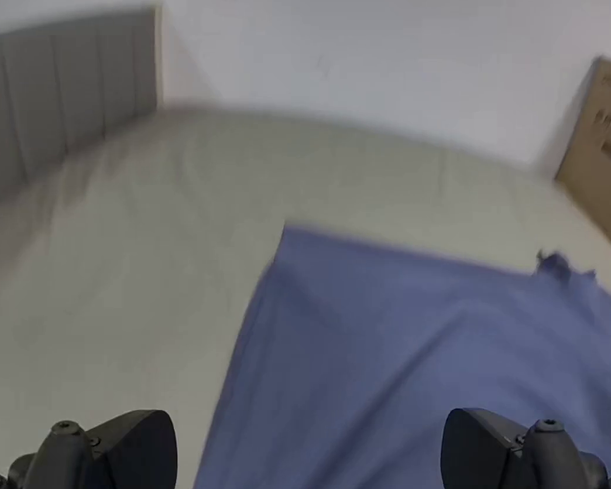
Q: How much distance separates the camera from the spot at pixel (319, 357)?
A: About 33.2 cm.
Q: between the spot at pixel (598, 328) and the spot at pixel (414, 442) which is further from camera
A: That's the spot at pixel (598, 328).
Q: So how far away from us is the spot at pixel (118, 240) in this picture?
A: Close to 45.5 cm.
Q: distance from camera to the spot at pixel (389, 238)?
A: That's 52.6 cm.
